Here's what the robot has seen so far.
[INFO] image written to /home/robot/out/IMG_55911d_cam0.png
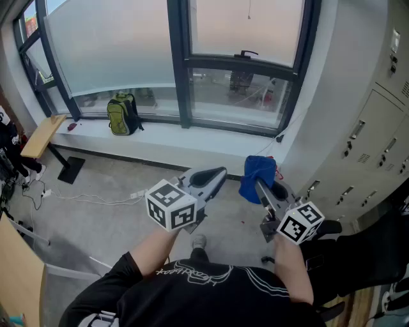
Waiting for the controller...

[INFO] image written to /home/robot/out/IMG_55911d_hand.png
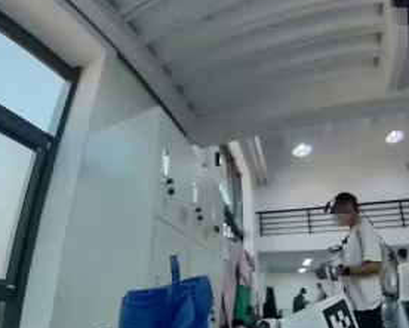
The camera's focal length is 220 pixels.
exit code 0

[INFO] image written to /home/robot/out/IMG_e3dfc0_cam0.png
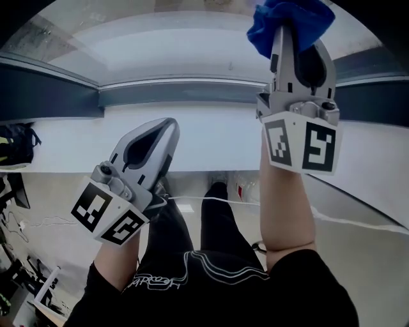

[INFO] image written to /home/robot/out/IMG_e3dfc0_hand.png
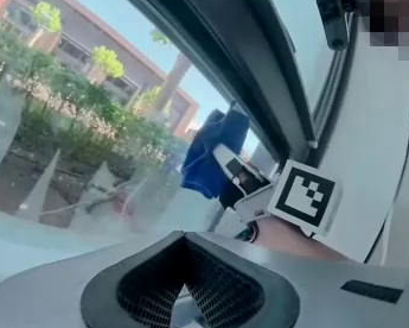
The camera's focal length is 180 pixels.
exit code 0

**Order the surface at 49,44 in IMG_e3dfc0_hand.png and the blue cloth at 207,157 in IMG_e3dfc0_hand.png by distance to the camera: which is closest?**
The surface at 49,44 in IMG_e3dfc0_hand.png.

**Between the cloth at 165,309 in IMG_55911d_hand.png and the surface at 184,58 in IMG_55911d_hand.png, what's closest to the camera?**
The cloth at 165,309 in IMG_55911d_hand.png.

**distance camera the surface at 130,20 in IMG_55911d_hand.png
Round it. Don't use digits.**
Five feet.

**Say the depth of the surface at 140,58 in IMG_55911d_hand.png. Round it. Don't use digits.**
Five feet.

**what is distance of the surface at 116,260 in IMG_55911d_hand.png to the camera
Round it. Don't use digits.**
Two feet.

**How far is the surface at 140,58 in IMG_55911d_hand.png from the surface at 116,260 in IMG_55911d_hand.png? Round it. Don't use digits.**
Five feet.

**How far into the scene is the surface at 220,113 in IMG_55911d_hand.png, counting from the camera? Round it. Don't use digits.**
Eight feet.

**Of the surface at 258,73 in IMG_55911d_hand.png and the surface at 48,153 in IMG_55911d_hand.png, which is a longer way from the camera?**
The surface at 258,73 in IMG_55911d_hand.png.

